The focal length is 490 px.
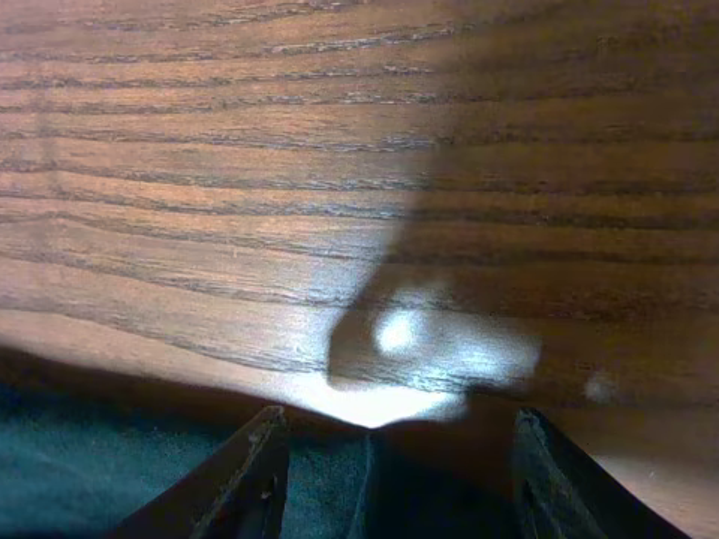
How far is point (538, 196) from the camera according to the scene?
8.1 centimetres

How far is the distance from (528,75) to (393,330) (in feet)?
0.176

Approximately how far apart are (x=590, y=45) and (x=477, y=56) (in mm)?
18

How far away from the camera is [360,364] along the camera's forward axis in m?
0.105

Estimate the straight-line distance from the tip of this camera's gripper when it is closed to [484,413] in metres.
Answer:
0.019

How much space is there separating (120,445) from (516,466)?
0.100 meters

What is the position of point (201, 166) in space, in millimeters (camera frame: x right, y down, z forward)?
(-33, -22, 106)

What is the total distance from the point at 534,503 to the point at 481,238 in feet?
0.151

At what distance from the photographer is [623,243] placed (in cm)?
7.8

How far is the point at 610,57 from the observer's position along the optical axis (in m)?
0.071

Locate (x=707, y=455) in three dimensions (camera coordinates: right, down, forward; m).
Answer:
(0.063, 0.034, 0.083)

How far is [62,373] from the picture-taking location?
0.144m

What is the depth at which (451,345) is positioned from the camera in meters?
0.096

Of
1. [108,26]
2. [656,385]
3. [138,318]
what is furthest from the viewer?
[138,318]

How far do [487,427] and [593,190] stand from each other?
5.2 centimetres

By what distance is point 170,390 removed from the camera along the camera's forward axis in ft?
0.425

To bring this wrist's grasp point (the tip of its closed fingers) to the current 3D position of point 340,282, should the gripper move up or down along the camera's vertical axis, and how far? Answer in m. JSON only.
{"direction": "up", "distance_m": 0.032}

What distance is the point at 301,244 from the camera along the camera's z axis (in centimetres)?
10.2

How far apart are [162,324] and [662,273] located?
0.361 ft

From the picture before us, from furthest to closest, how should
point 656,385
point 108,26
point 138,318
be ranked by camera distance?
point 138,318 → point 108,26 → point 656,385

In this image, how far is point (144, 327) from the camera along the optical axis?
0.126 meters

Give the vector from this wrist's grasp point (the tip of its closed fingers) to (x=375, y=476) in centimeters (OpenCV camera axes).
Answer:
(-0.4, 1.2, 1.4)

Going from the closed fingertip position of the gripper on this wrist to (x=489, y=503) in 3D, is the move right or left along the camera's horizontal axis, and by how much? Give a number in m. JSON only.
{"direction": "right", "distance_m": 0.020}

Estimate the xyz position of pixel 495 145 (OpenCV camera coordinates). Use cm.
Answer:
(2.3, -2.1, 8.2)

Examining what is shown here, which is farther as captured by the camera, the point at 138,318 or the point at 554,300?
the point at 138,318

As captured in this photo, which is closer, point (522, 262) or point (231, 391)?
point (522, 262)
